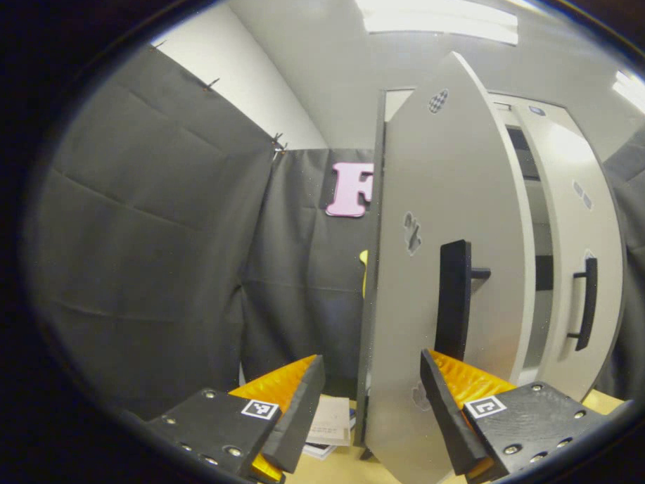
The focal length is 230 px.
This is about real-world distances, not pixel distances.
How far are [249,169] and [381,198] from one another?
90.6 centimetres

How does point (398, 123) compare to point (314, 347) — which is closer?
point (398, 123)

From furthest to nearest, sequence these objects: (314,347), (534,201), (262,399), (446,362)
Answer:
(314,347)
(534,201)
(446,362)
(262,399)

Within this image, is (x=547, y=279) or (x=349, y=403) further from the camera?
(x=349, y=403)

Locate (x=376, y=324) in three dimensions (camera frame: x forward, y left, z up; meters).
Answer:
(0.340, -0.085, -0.156)

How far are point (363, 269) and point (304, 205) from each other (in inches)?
17.60

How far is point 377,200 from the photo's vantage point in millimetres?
390

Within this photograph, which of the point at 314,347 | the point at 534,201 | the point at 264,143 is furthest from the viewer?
the point at 264,143

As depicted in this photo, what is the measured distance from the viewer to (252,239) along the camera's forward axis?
107.1 cm

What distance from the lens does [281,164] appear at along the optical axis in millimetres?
1183

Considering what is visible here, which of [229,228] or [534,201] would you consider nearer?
[534,201]

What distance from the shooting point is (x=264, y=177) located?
1161 millimetres

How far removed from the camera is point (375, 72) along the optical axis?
1.35m

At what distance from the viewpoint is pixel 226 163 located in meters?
0.95

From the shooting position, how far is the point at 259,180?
113.6 centimetres

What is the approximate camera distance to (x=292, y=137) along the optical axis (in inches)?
75.54

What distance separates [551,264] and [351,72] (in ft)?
6.88

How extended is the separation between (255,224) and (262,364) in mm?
767

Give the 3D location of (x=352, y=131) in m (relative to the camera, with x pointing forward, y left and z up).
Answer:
(2.359, -0.293, 1.482)

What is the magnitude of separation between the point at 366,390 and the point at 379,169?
0.48 m

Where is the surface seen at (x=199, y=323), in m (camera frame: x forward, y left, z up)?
(0.760, 0.516, -0.361)

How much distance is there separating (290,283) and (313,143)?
1.97 m

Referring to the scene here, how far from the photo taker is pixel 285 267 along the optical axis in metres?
0.99
